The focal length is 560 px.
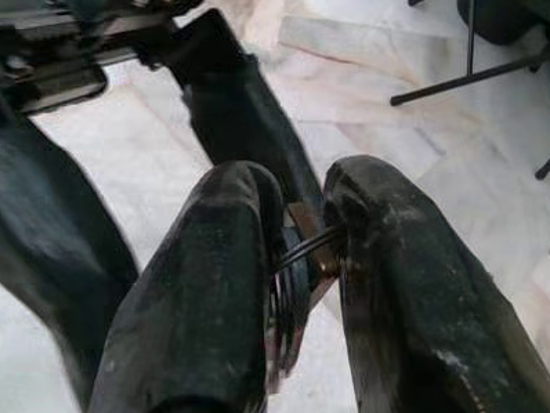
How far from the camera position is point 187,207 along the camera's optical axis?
3.07 inches

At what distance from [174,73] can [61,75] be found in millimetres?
32

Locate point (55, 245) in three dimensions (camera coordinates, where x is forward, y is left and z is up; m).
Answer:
(0.102, 0.040, -0.007)

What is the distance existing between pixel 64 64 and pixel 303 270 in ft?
0.298

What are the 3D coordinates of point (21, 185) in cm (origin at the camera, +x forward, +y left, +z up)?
(10.5, 4.8, 0.4)

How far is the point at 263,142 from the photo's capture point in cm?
15.8

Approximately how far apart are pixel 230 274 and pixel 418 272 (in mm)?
21

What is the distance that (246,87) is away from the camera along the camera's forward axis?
0.157m

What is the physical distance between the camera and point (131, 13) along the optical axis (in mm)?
126

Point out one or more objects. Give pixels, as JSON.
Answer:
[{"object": "key ring", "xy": [301, 257]}]

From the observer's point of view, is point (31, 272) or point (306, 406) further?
point (306, 406)

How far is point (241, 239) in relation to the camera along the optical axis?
2.75 inches

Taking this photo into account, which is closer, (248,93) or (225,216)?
(225,216)

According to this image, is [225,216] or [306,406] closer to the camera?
[225,216]

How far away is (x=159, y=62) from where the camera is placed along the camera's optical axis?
0.163m

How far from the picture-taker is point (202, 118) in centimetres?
16.1

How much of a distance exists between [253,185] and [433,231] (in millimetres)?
31

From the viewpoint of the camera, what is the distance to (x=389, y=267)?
0.066 metres
